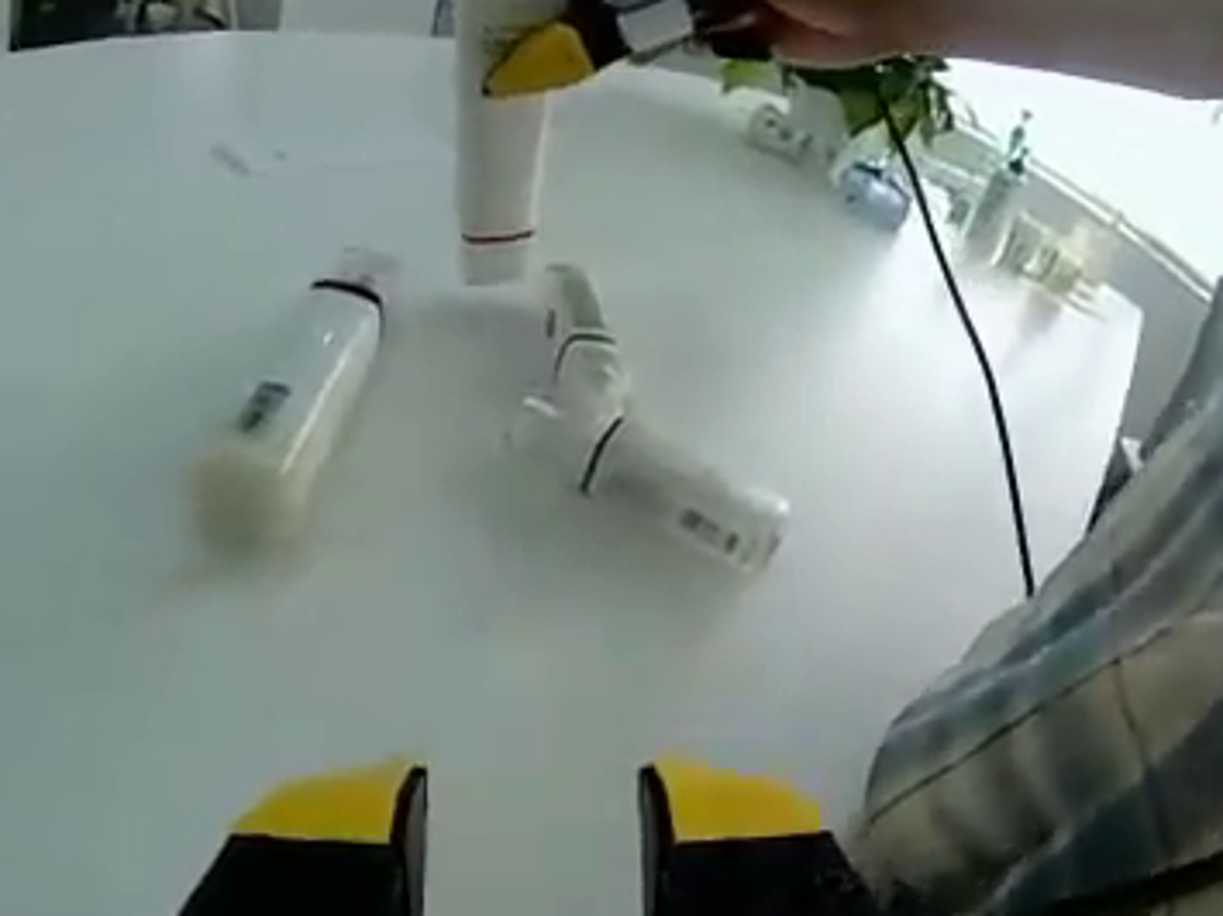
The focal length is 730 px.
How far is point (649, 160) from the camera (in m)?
0.751
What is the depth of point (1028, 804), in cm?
13.7
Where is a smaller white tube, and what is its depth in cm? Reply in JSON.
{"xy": [614, 459], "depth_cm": 28.9}
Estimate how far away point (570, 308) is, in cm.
37.0
